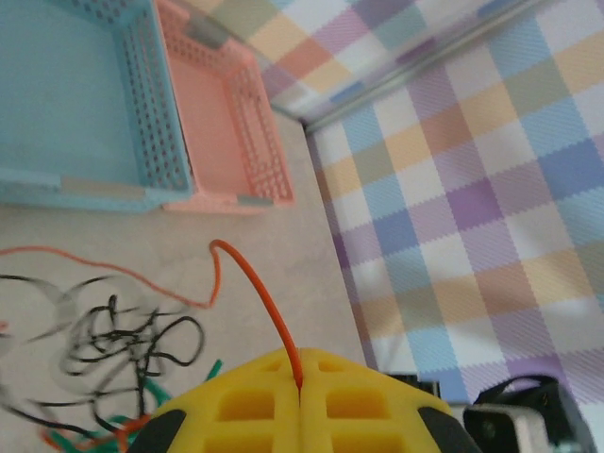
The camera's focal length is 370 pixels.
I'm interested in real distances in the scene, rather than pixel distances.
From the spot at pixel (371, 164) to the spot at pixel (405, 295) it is 32 centimetres.
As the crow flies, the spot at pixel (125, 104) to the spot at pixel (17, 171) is 24 centimetres.
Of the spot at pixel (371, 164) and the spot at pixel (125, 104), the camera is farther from the spot at pixel (371, 164).
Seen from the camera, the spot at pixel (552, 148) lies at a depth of 69 centimetres.
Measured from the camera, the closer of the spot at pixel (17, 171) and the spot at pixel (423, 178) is the spot at pixel (17, 171).
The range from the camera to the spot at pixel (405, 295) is 82 centimetres.
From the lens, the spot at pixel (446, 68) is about 80 centimetres away.
